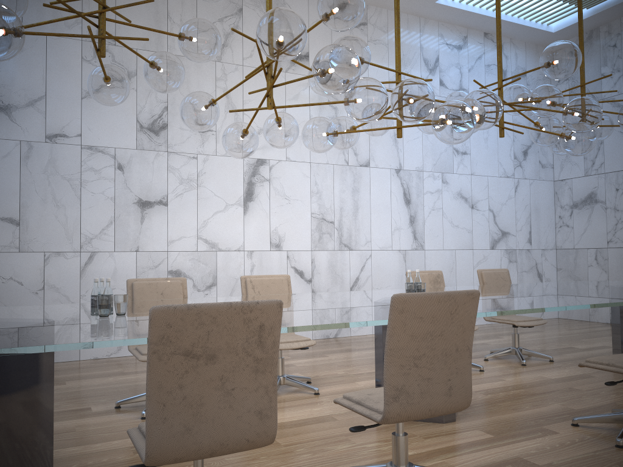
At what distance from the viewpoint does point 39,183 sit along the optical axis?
610 centimetres

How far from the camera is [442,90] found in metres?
8.82

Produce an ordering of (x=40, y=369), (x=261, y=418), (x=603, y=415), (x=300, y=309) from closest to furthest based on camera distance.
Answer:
(x=261, y=418), (x=40, y=369), (x=300, y=309), (x=603, y=415)

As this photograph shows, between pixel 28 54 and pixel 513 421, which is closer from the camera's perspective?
pixel 513 421

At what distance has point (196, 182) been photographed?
22.7 ft

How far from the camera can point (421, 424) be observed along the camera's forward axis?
369cm

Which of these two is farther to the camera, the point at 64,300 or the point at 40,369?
the point at 64,300

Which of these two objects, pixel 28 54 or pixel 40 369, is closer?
pixel 40 369

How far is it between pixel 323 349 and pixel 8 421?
14.6 ft

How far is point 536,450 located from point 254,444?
1.97 metres

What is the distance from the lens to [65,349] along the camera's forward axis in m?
2.04

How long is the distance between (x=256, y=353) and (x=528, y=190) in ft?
28.5

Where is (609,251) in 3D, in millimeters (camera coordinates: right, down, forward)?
(4936, 297, 8925)

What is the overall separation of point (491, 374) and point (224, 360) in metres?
3.96

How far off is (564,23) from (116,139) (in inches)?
298

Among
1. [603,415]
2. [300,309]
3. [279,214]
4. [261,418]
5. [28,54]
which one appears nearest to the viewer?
[261,418]

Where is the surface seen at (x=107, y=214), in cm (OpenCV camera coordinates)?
(-243, -22, 641)

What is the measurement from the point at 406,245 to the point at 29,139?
209 inches

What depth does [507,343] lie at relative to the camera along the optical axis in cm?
701

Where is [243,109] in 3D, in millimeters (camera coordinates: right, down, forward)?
(-463, -845, 3681)

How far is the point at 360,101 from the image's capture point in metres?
3.33

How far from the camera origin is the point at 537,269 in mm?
9610

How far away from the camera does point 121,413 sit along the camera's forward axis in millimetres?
4053
